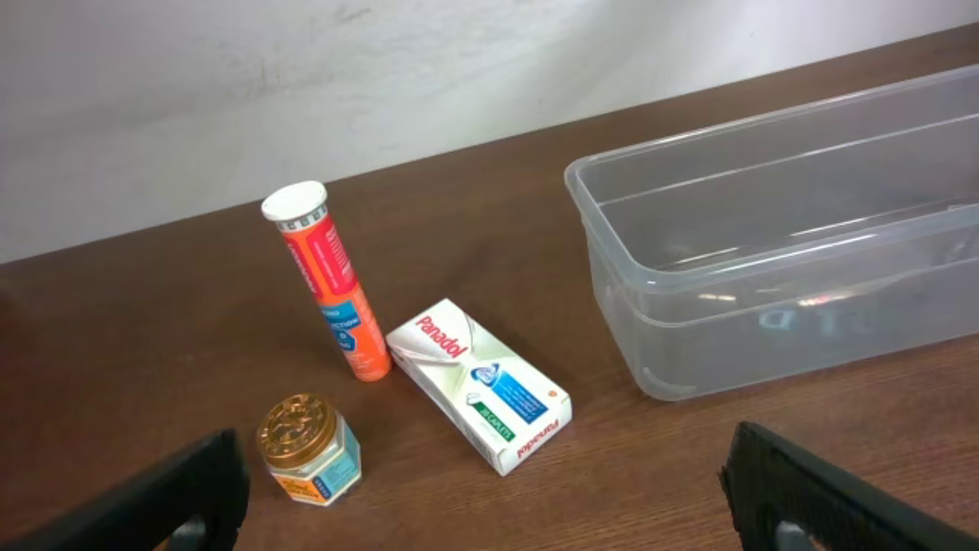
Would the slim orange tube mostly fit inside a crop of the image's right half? no
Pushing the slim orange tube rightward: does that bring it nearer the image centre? yes
